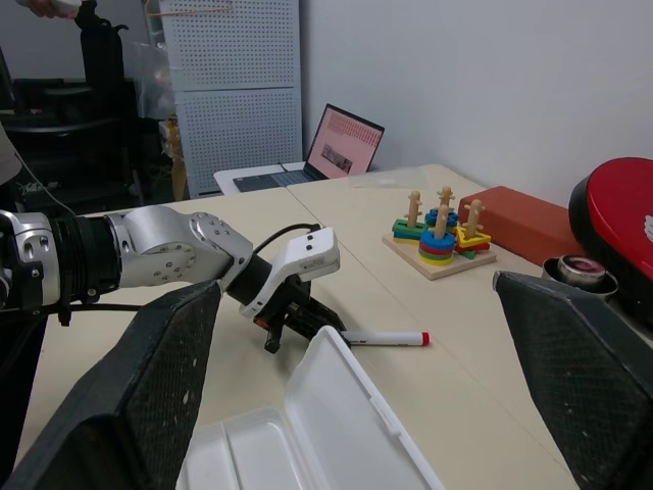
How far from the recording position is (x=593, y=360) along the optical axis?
0.066 m

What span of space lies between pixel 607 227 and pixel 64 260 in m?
0.549

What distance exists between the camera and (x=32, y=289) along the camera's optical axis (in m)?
0.266

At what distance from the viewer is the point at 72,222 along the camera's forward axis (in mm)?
292

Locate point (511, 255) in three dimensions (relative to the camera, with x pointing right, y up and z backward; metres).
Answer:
(0.294, -0.011, -0.618)

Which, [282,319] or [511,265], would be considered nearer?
[282,319]

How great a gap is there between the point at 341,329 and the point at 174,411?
1.200 ft

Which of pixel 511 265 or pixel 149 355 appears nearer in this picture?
pixel 149 355

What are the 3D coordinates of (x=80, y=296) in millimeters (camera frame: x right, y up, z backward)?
(-180, -36, -297)

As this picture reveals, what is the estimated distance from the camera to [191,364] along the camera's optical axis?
81mm

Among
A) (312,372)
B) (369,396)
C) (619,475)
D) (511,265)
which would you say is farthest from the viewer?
(511,265)

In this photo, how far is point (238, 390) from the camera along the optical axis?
372 millimetres

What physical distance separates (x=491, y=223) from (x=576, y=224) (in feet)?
0.488

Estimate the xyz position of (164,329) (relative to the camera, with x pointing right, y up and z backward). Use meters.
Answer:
(-0.028, -0.014, -0.071)

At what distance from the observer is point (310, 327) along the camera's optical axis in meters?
0.402

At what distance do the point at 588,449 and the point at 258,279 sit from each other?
1.096 feet

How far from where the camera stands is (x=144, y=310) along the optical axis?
0.077 m

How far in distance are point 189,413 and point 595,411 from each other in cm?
7.4

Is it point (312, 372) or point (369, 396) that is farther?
point (312, 372)

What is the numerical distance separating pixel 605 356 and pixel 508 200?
67.1 cm

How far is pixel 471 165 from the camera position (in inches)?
35.64

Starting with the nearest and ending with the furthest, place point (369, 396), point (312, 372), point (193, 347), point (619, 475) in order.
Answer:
point (619, 475) < point (193, 347) < point (369, 396) < point (312, 372)

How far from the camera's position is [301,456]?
1.042 ft
